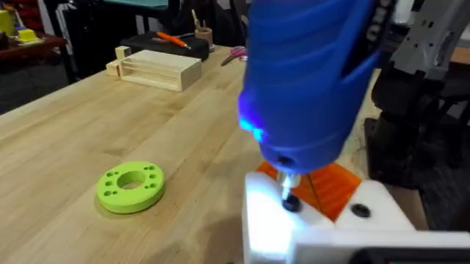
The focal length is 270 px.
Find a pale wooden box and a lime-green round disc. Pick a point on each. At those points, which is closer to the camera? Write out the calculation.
Pale wooden box: pixel (170, 72), depth ≈ 65.8 cm
Lime-green round disc: pixel (125, 200), depth ≈ 33.9 cm
Compare the depths: 33.9 < 65.8
Closer: lime-green round disc
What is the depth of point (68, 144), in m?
0.468
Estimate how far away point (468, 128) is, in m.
1.761
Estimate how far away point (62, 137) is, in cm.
48.2
